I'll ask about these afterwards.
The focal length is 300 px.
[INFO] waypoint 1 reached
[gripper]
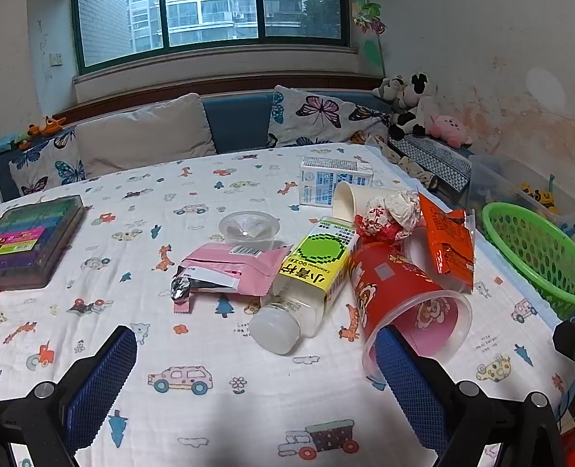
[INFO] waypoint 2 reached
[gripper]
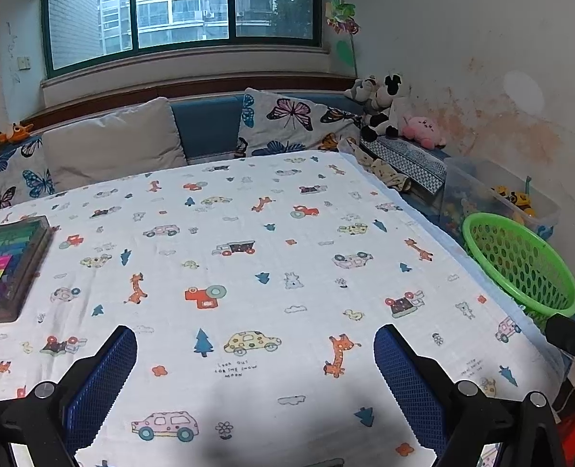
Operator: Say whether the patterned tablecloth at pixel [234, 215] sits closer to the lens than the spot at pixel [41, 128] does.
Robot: yes
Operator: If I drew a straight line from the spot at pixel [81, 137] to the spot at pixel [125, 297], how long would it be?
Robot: 1021 millimeters
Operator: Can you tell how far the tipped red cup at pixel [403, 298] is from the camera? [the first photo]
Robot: 186 millimeters
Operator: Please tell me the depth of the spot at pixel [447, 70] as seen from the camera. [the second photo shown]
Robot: 1074 millimeters
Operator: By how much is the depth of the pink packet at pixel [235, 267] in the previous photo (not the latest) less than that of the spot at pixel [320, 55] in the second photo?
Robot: 1667 millimeters
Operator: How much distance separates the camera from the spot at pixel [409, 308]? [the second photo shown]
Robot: 304 millimeters
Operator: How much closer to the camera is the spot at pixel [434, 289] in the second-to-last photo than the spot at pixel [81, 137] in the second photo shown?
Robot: 752 millimeters
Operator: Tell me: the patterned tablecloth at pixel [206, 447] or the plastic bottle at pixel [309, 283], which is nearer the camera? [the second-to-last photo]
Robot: the patterned tablecloth
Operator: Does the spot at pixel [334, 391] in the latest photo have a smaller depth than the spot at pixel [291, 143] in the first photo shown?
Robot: yes
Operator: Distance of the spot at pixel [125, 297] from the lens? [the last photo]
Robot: 294 millimeters
